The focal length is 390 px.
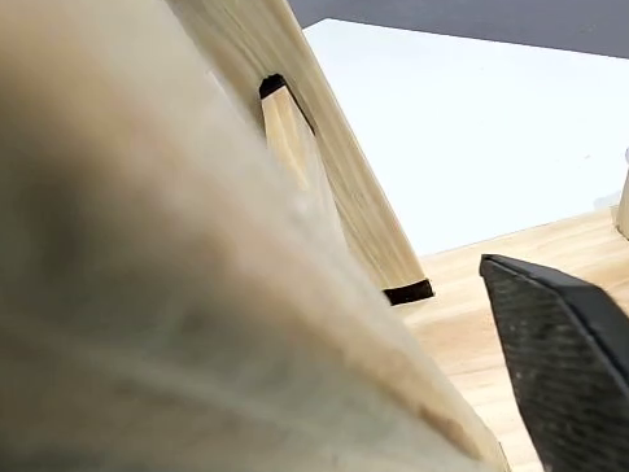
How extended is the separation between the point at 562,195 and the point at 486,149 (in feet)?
0.266

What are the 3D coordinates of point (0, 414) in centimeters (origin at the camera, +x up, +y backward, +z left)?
(-1.9, -4.4, 3.3)

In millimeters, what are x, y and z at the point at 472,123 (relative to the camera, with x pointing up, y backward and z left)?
(104, -354, -147)

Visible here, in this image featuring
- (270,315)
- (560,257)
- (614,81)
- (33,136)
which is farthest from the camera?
(614,81)

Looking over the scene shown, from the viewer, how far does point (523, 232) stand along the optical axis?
24.0 centimetres

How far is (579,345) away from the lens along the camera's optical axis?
0.195ft

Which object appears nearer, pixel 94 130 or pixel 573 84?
pixel 94 130

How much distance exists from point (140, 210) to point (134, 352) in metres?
0.015

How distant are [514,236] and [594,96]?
195mm

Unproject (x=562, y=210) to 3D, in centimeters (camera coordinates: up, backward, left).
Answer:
(1.7, -24.5, -16.2)

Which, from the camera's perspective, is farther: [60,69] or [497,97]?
[497,97]

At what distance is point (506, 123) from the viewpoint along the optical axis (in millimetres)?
339

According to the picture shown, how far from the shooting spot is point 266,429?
6.2cm

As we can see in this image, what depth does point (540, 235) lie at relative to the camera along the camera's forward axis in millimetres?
234

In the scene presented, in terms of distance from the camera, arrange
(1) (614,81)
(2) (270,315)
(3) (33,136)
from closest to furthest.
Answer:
(3) (33,136), (2) (270,315), (1) (614,81)

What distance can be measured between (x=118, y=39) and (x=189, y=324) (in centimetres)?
3.6

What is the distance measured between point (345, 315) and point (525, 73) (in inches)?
16.83

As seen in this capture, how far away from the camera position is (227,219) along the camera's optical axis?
0.183 ft

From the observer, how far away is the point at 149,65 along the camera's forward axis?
54 mm

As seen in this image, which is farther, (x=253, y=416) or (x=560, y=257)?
(x=560, y=257)

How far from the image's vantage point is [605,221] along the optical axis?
0.748 ft

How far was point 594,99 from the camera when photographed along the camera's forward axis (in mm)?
326
